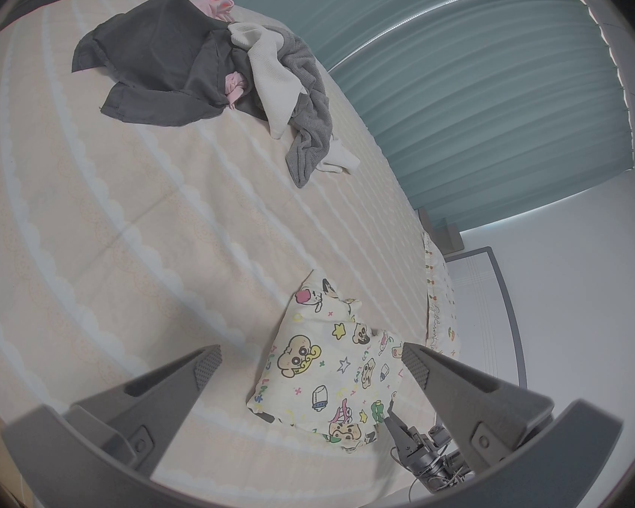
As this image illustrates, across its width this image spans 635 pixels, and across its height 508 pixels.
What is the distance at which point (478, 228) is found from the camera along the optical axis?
1396mm

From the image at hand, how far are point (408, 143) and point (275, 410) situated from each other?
1.56 m

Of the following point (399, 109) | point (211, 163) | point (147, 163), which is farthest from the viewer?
point (399, 109)

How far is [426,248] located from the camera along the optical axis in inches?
41.56

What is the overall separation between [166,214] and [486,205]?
76.43 inches

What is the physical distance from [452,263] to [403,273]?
40.22 inches

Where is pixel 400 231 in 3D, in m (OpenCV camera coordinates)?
(0.351, -0.095, 0.778)

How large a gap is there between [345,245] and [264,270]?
0.20 metres

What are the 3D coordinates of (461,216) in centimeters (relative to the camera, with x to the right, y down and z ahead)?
(124.8, -32.5, 143.2)

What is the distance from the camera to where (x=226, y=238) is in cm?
20.5

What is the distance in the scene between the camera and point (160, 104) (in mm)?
151

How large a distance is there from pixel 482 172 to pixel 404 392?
5.111 feet

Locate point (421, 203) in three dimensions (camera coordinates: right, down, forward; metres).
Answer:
(0.878, -0.423, 1.490)

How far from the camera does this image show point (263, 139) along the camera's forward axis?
0.967 feet

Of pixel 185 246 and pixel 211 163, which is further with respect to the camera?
pixel 211 163

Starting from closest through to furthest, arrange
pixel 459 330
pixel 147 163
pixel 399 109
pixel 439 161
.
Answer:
1. pixel 147 163
2. pixel 459 330
3. pixel 399 109
4. pixel 439 161

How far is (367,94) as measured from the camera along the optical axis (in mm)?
1038

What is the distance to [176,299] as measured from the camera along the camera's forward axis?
148mm

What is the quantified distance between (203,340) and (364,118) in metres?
1.50

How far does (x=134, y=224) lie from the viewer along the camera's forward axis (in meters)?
0.13

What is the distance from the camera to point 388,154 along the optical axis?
1.30 meters

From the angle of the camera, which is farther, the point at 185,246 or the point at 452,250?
the point at 452,250

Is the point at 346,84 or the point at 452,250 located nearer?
the point at 346,84
